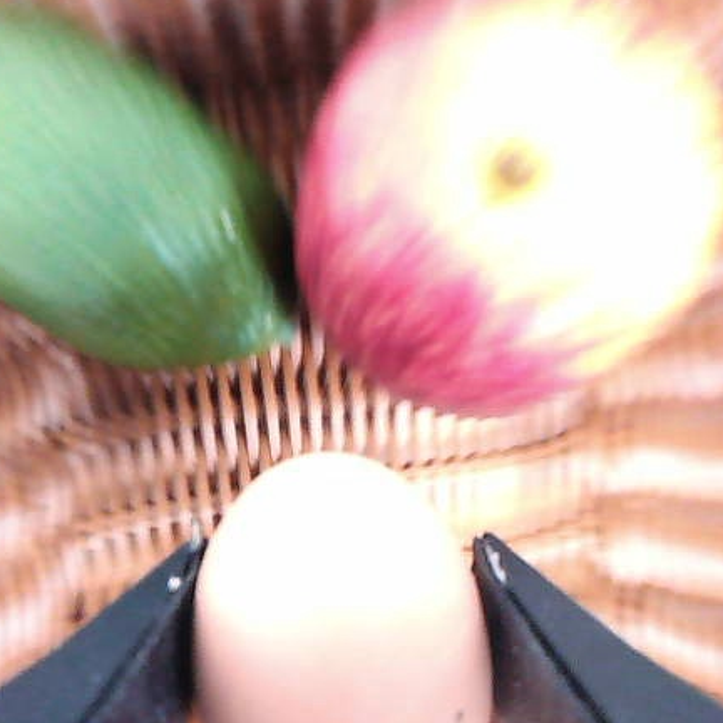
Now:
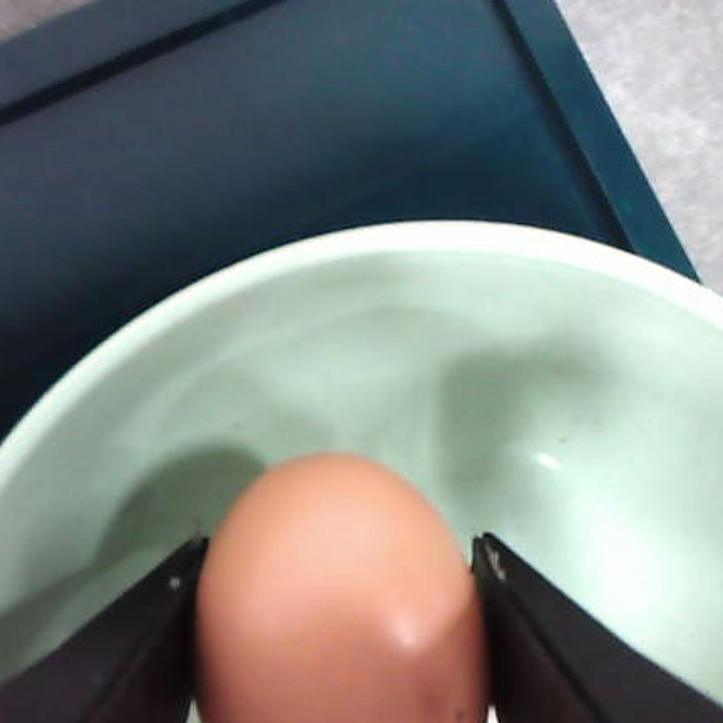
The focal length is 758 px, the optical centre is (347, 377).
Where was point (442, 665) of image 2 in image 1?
moved
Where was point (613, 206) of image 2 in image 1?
out of view
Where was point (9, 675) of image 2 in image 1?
on the gripper
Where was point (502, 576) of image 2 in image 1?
on the gripper
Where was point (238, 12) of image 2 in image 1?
out of view
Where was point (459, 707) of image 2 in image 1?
moved
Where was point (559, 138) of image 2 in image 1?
out of view
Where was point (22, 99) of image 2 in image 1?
out of view
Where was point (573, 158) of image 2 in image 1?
out of view
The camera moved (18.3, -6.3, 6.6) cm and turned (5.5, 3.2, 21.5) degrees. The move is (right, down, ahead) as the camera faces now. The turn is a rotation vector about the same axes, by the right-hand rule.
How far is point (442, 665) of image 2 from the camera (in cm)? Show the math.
Match in image 1: it moved, so can't triangulate
Depth ≈ 9.8 cm
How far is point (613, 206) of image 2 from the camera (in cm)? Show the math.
Match in image 1: out of view, so can't triangulate
Depth ≈ 15.3 cm
